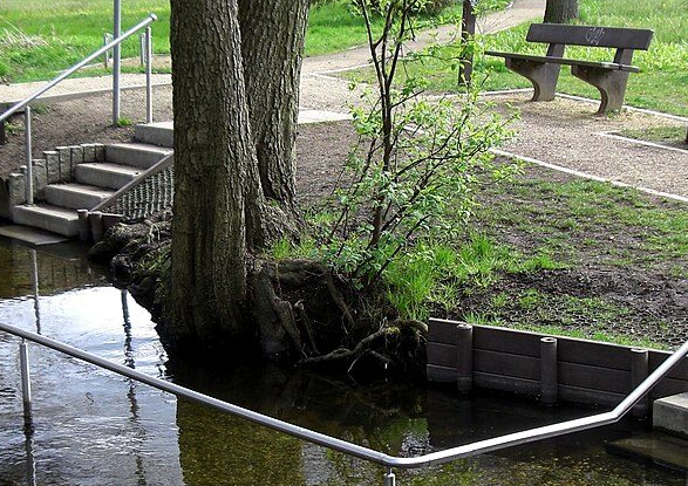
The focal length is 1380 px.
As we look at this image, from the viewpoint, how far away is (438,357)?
10.2 metres

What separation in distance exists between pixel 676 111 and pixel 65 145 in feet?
23.8

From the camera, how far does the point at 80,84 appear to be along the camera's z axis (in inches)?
770

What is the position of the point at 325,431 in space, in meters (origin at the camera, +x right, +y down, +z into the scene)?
(-0.13, 1.29, 9.34)

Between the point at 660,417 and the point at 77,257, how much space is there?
292 inches

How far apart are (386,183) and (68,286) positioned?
420 centimetres

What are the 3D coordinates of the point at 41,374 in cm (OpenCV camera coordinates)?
(-234, 102, 1065)

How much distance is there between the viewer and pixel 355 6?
10727 mm

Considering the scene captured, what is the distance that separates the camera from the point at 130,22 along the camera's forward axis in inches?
1044

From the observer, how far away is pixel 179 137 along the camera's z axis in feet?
36.2

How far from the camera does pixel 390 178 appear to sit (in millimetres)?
10531

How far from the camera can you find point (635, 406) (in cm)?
912

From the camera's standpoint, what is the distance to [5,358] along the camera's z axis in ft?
36.4

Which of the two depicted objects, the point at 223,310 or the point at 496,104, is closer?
the point at 223,310

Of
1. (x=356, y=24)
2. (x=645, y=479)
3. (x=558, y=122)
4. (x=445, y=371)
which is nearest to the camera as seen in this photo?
(x=645, y=479)

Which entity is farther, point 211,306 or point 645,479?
point 211,306

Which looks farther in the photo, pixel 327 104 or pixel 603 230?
pixel 327 104

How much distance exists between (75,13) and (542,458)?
22.9 m

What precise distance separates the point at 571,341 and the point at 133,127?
8.52 m

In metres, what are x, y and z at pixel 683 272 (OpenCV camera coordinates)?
(2.61, 0.23, 10.54)

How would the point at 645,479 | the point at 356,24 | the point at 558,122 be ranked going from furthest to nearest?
1. the point at 356,24
2. the point at 558,122
3. the point at 645,479

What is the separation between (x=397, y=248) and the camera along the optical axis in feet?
34.9

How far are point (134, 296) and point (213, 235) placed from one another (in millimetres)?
2270
